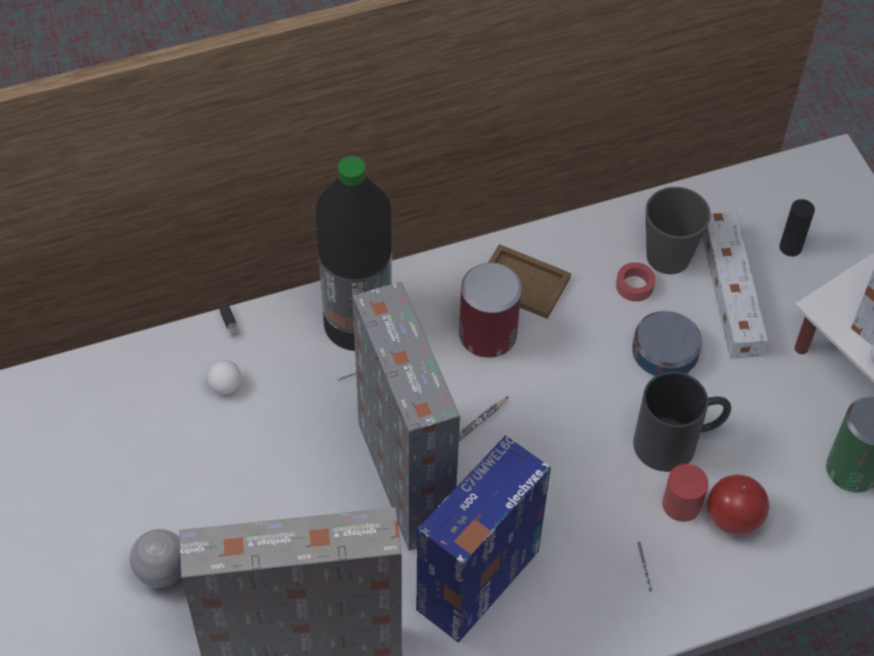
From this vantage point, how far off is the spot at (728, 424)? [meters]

2.07 m.

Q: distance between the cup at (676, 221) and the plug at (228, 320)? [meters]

0.60 m.

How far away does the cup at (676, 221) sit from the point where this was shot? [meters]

2.20 m.

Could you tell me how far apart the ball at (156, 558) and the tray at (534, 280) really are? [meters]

0.62 m.

